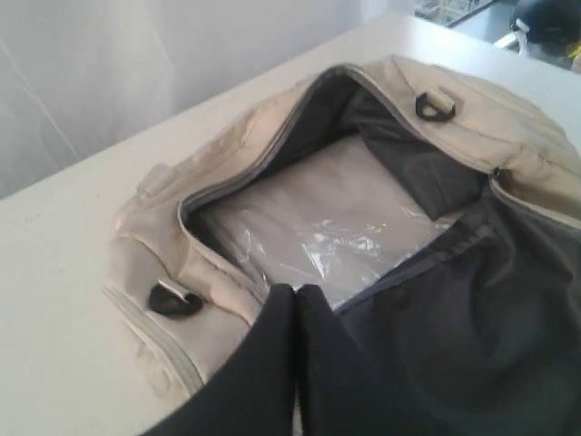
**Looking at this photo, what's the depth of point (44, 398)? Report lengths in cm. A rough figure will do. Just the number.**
46

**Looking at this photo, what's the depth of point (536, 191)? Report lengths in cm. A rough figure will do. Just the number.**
41

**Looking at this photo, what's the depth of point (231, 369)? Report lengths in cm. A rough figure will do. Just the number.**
8

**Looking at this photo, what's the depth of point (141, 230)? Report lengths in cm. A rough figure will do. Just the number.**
37

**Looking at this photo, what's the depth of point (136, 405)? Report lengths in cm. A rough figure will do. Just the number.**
44

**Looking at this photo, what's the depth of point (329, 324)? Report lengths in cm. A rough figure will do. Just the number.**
9

